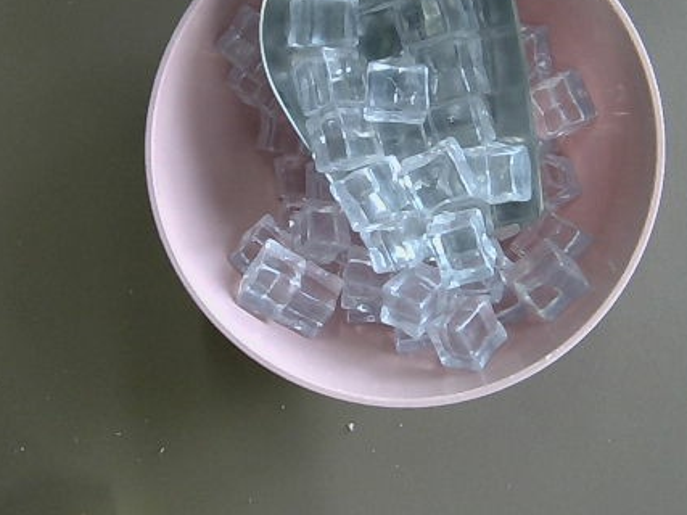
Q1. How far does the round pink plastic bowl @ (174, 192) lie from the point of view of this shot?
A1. Roughly 29.9 centimeters

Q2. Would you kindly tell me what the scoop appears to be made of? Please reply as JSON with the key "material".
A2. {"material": "metal"}

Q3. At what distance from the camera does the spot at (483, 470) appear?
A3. Roughly 38.5 centimeters

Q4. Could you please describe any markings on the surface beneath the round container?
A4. Plain, with a few pale specks

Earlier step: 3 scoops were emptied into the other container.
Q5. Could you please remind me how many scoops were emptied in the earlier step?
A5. 3 scoops

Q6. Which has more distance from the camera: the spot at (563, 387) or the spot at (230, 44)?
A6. The spot at (563, 387)

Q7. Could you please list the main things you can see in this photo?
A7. Pink bowl, clear cubes, scoop, tabletop

